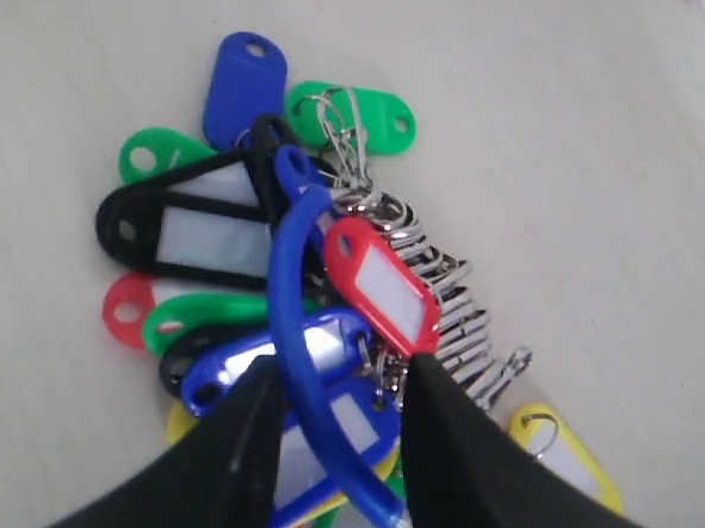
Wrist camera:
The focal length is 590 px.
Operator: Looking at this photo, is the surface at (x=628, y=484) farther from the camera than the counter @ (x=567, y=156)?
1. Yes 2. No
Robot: 2. No
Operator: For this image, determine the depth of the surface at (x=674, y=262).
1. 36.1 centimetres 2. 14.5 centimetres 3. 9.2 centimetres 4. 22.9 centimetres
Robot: 4. 22.9 centimetres
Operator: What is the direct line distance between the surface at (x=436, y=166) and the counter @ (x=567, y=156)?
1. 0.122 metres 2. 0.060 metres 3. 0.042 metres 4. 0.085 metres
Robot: 2. 0.060 metres
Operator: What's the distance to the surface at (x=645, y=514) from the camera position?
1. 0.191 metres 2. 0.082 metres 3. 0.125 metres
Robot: 1. 0.191 metres
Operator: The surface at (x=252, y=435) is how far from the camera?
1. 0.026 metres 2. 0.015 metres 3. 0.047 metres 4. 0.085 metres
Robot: 4. 0.085 metres
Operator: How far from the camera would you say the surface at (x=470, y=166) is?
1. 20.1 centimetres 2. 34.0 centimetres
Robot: 1. 20.1 centimetres
